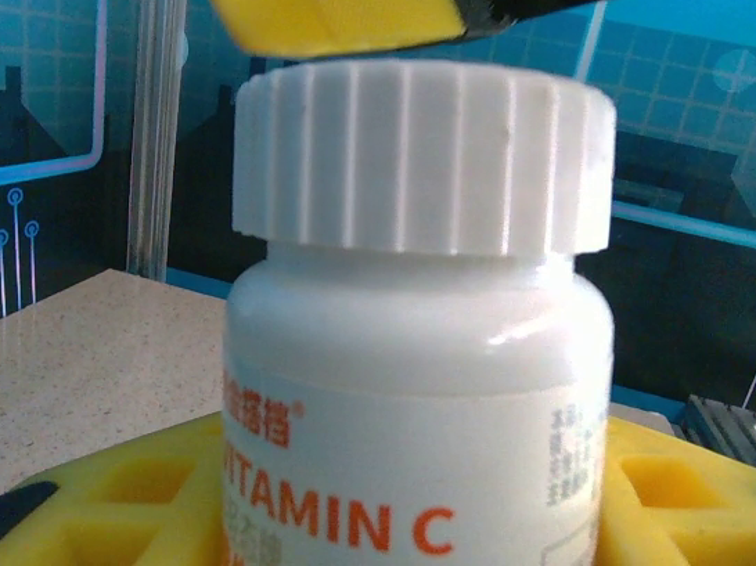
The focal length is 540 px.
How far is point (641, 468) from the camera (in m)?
0.070
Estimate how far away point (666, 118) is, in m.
0.583
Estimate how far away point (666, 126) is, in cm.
58.5
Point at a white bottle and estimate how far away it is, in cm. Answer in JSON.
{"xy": [420, 341], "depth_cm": 4.3}
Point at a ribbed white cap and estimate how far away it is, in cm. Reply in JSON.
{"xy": [405, 157], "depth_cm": 4.2}
